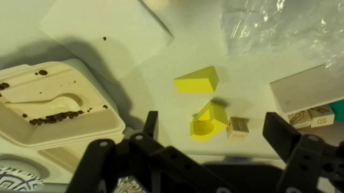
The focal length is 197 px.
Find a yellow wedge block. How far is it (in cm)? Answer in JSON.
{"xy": [195, 85], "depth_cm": 29.0}
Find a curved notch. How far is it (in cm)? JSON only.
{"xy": [219, 116], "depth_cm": 31.0}
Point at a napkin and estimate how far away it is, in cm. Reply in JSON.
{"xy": [107, 32], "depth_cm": 25.0}
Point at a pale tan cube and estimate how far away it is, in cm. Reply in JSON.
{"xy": [238, 128], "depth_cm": 34.5}
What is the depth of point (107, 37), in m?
0.256
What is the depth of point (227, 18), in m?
0.230
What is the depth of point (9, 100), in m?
0.347
